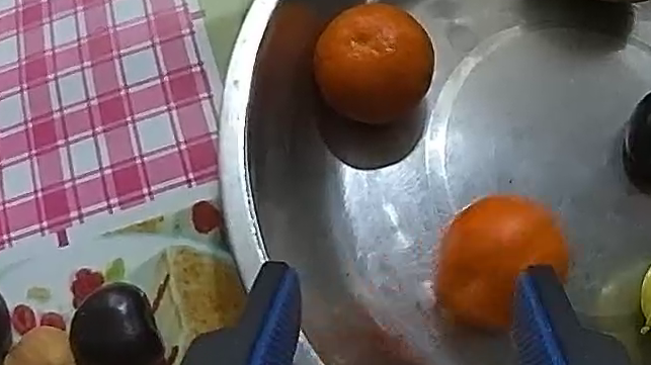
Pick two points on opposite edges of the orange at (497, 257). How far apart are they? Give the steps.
True size ≈ 4.0 cm
Edges: (440, 306), (550, 212)
Size in the image = √((550 - 440)² + (306 - 212)²) = 145 px
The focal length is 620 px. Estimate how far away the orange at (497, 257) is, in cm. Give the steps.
Depth = focal length × true size / size in the image = 620 × 4.0 / 145 = 17.1 cm
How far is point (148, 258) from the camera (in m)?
0.175
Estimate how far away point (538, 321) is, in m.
0.099
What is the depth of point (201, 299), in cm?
17.2
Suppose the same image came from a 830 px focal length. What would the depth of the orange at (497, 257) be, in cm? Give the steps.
Depth = focal length × true size / size in the image = 830 × 4.0 / 145 = 22.9 cm
